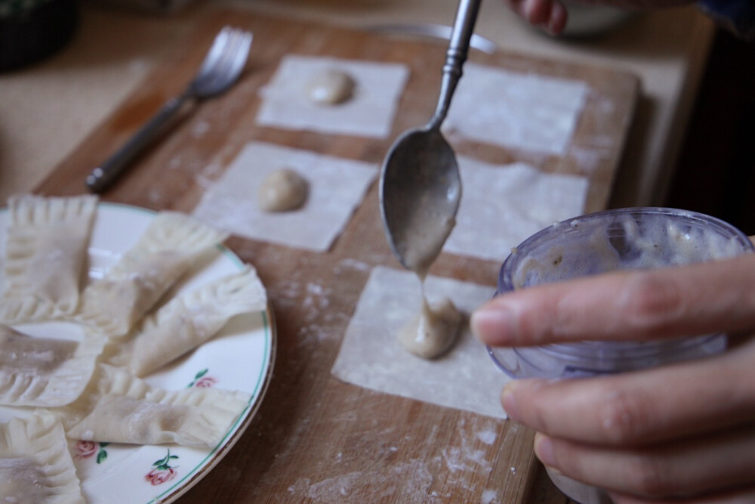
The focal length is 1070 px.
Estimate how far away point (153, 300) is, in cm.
50.4
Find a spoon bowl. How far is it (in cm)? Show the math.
Location: (419, 196)
Edges: (414, 270), (425, 128)
Size in the image = sqrt((425 - 414)^2 + (270 - 128)^2) = 142 px
Real size ≈ 6.9 cm
Depth = focal length * real size / size in the image = 1070 * 6.9 / 142 = 52.0 cm
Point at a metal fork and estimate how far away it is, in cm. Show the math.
Location: (196, 90)
Edges: (90, 190), (251, 34)
Size in the image = sqrt((251 - 90)^2 + (190 - 34)^2) = 224 px
Real size ≈ 13.6 cm
Depth = focal length * real size / size in the image = 1070 * 13.6 / 224 = 65.0 cm
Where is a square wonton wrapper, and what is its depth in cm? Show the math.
Location: (294, 224)
Edges: (199, 202), (365, 192)
Size in the image = sqrt((365 - 199)^2 + (202 - 192)^2) = 166 px
Real size ≈ 9.0 cm
Depth = focal length * real size / size in the image = 1070 * 9.0 / 166 = 58.0 cm
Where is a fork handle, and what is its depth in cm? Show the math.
Location: (134, 146)
Edges: (89, 190), (187, 93)
Size in the image = sqrt((187 - 89)^2 + (190 - 93)^2) = 138 px
Real size ≈ 7.7 cm
Depth = focal length * real size / size in the image = 1070 * 7.7 / 138 = 59.7 cm
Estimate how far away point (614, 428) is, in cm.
37.2
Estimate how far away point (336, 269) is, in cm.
53.8
